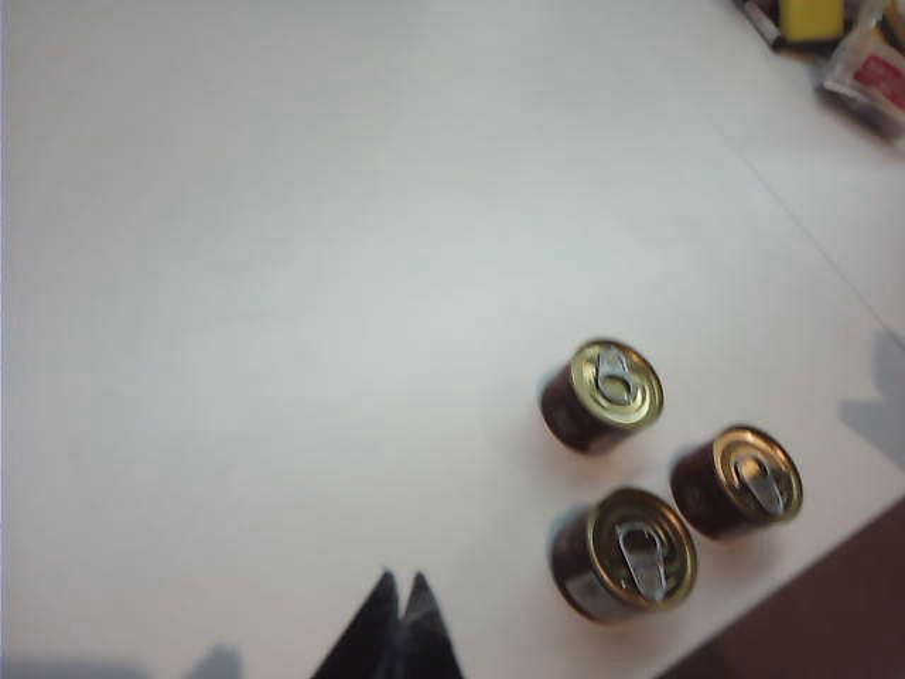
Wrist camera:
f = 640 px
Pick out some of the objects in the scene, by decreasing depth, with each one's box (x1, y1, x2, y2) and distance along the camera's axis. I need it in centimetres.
1. clear plastic bag: [823, 0, 905, 136]; 68.2 cm
2. small tin can: [540, 340, 663, 453]; 32.3 cm
3. small tin can: [670, 426, 802, 538]; 32.2 cm
4. small tin can: [551, 488, 697, 622]; 27.8 cm

